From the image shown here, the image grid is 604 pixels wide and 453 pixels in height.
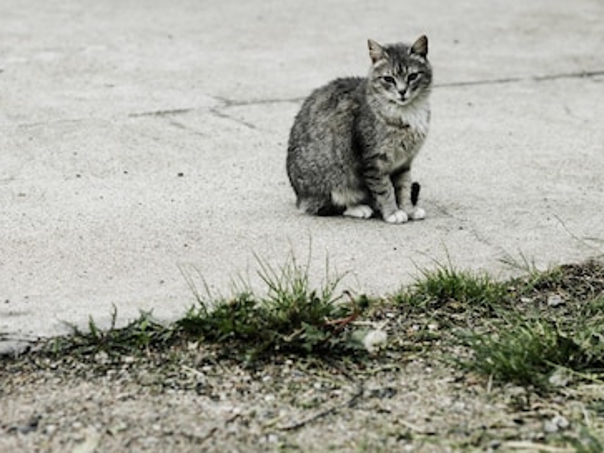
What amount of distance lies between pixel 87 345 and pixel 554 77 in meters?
4.09

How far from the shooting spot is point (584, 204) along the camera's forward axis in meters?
5.17

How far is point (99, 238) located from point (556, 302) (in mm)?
1640

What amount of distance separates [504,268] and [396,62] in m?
1.03

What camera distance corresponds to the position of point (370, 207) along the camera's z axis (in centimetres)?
515

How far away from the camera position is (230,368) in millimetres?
3697

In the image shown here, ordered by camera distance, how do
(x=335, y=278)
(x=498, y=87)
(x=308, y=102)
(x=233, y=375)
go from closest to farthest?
1. (x=233, y=375)
2. (x=335, y=278)
3. (x=308, y=102)
4. (x=498, y=87)

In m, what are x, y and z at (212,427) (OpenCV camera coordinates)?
(-0.24, 0.53, 3.37)

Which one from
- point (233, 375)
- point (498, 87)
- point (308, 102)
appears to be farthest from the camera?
point (498, 87)

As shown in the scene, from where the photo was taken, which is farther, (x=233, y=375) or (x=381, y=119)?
(x=381, y=119)

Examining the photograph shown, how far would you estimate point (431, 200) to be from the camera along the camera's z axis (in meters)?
5.24

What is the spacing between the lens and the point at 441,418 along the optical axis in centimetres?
345

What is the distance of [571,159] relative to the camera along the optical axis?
5813mm

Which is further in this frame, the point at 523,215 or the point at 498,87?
the point at 498,87

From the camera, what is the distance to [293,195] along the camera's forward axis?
17.3 ft

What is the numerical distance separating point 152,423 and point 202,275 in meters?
0.98

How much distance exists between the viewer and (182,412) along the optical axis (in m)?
3.44

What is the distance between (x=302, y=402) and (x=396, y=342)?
1.63ft

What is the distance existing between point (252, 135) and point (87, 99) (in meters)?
0.95

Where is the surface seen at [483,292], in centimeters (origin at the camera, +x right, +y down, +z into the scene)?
(59, 21, 416)

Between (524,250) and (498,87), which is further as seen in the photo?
(498,87)

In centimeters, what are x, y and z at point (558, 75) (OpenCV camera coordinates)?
(143, -84, 715)

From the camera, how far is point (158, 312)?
4.00m
